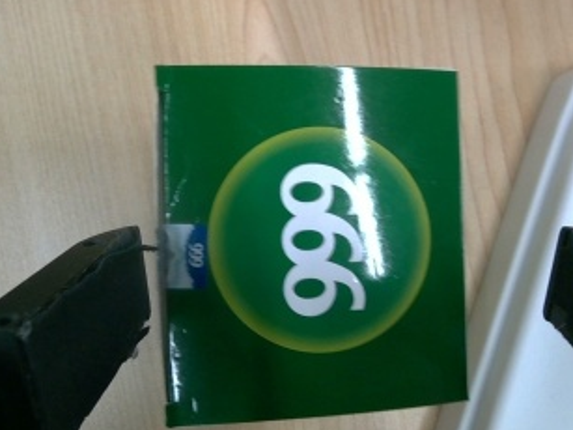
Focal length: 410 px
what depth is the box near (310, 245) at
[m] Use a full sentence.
The box near (310, 245) lies at roughly 0.097 m from the camera.
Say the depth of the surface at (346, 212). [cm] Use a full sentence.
Relative to the camera, the surface at (346, 212) sits at a depth of 9.7 cm.
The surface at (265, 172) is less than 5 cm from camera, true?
nope
